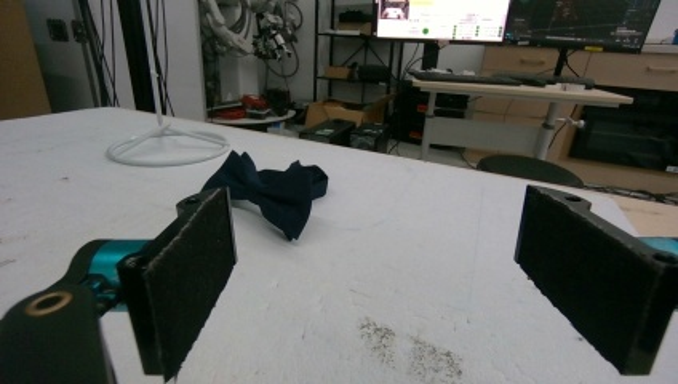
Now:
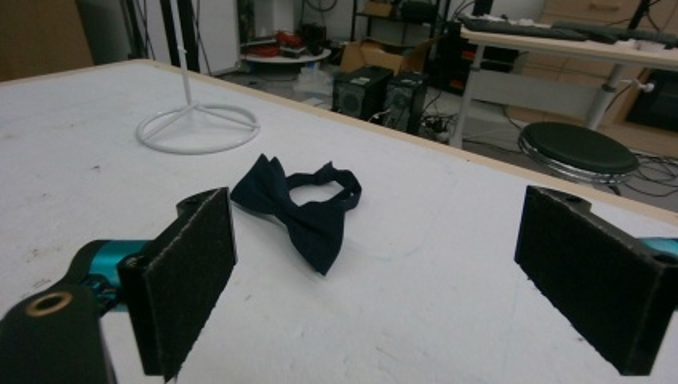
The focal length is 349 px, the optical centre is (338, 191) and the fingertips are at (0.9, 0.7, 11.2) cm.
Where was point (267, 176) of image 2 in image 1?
[239, 168]
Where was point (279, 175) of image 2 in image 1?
[249, 165]
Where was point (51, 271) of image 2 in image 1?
[17, 254]
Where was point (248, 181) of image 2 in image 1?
[220, 175]
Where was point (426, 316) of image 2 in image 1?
[395, 265]
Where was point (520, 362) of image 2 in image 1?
[484, 292]
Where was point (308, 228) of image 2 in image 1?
[279, 201]
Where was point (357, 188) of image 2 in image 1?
[324, 176]
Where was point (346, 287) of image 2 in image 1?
[318, 250]
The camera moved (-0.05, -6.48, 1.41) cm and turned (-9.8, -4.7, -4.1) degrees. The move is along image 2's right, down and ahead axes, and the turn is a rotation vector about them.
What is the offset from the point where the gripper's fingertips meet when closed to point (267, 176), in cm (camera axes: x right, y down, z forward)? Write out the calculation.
Match in image 1: (239, 168)
Lens distortion: small
With the camera's turn undone = (239, 168) rotated by (9.8, 4.7, 4.1) degrees = (271, 102)
Parallax in y = 102 - 176 = -74 px
Pixels from centre = 102 - 191 = -89 px
Depth = (focal length × move down - pixels from centre × move ahead) / parallax = (349 × (-6.48) - (-89) × 1.41) / (-74) = (-2261.52 - (-125.49)) / (-74) = -2136.03 / (-74) = 28.9 cm
Right of the camera = (x - centre x) × depth / focal length = (267 - 338) × 28.9 / 349 = -5.9 cm
Down from the camera = (y - centre y) × depth / focal length = (176 - 191) × 28.9 / 349 = -1.2 cm
From the fingertips = (right, down, depth) - fingertips = (-5.9, -1.2, 28.9) - (0.9, 0.7, 11.2) = (-6.8, -1.9, 17.7) cm
Is that point where the fingertips would close? no
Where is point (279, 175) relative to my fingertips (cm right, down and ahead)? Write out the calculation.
Match in image 1: (249, 165)
Lens distortion: small
With the camera's turn undone = (249, 165) rotated by (9.8, 4.7, 4.1) degrees = (281, 99)
Parallax in y = 99 - 175 = -76 px
Pixels from centre = 99 - 191 = -92 px
Depth = (focal length × move down - pixels from centre × move ahead) / parallax = (349 × (-6.48) - (-92) × 1.41) / (-76) = (-2261.52 - (-129.72)) / (-76) = -2131.8 / (-76) = 28.1 cm
Right of the camera = (x - centre x) × depth / focal length = (279 - 338) × 28.1 / 349 = -4.8 cm
Down from the camera = (y - centre y) × depth / focal length = (175 - 191) × 28.1 / 349 = -1.3 cm
From the fingertips = (right, down, depth) - fingertips = (-4.8, -1.3, 28.1) - (0.9, 0.7, 11.2) = (-5.7, -2.0, 16.9) cm
Is that point where the fingertips would close? no
